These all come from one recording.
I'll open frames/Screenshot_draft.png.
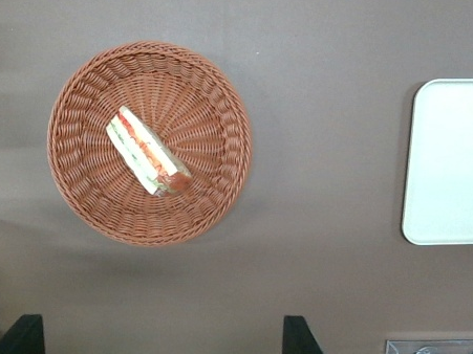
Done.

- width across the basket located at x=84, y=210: 29.1 cm.
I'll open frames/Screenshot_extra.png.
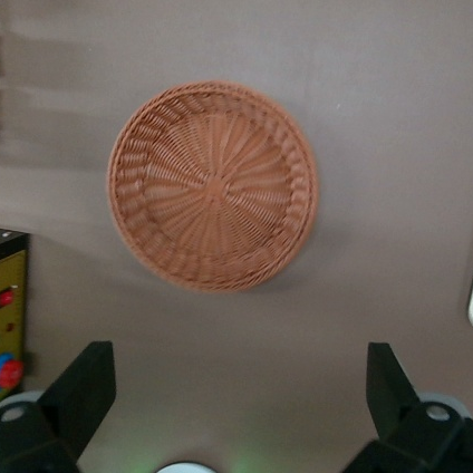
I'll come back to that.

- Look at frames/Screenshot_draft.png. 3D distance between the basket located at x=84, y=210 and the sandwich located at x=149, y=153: 14.8 cm.
